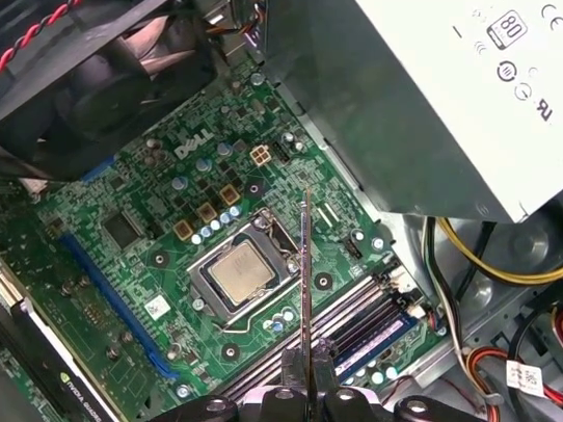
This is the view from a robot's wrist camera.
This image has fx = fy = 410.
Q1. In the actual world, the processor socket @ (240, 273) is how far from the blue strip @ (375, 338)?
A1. 93 millimetres.

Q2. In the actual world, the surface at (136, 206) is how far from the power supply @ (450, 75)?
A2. 202 millimetres.

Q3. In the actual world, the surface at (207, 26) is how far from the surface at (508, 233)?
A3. 241 millimetres.

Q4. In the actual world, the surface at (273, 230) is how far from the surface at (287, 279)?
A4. 32 millimetres.

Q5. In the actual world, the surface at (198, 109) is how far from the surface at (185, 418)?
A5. 206 millimetres.

